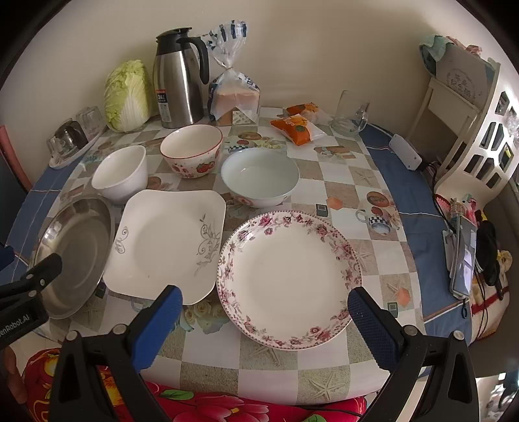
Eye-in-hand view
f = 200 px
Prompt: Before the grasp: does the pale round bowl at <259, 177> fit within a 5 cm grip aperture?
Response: no

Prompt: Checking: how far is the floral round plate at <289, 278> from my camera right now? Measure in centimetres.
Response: Its depth is about 25.0 cm.

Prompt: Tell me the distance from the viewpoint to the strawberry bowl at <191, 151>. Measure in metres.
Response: 0.368 m or so.

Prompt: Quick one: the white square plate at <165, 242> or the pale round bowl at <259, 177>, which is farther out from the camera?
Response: The pale round bowl, it's more distant.

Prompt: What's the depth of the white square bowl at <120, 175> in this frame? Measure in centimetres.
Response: Roughly 32.8 cm.

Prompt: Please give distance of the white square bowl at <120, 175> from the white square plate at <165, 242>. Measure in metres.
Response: 0.216 m

